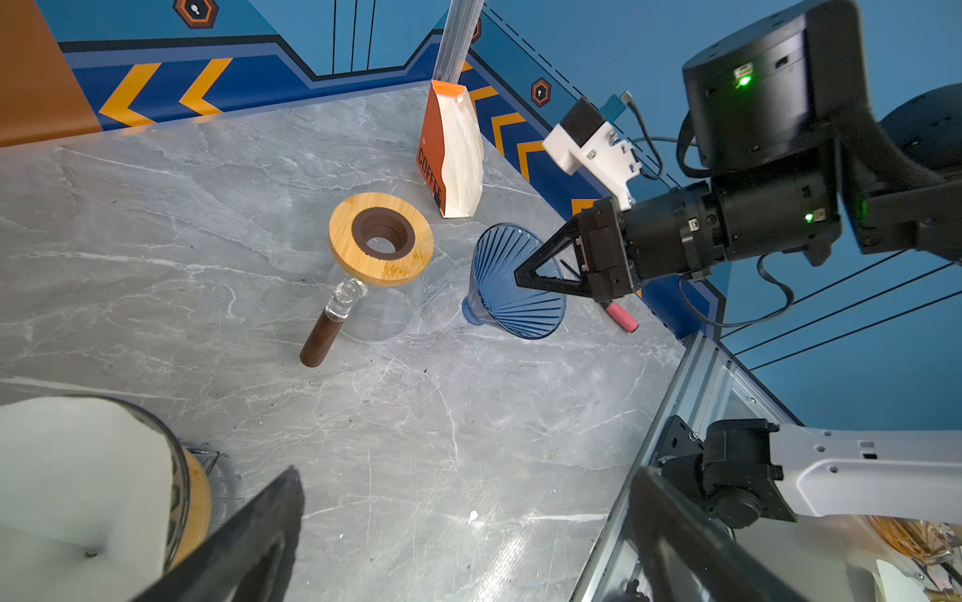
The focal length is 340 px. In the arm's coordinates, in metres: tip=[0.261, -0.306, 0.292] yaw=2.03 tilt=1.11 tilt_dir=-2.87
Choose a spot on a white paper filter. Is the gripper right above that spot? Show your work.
White paper filter: pixel (78, 469)
Where the gripper would land: (354, 528)
Error right in the picture ≈ -0.143 m
Error up in the picture ≈ 0.016 m
Picture right, in the arm's axes = (cos(yaw), sin(yaw)) = (cos(2.03), sin(2.03)) = (-0.443, 0.896)
Picture up, in the arm's axes = (-sin(yaw), cos(yaw)) = (-0.896, -0.443)
Move = error right × picture right + error up × picture up = -0.143 × (-0.443, 0.896) + 0.016 × (-0.896, -0.443) = (0.049, -0.135) m
Target = tip + move = (0.261, -0.306) + (0.049, -0.135) = (0.310, -0.441) m
Distance to move = √(0.049² + (-0.135)²) = 0.144 m
Lined up (within 0.02 m)? 0.144 ≥ 0.02, so no
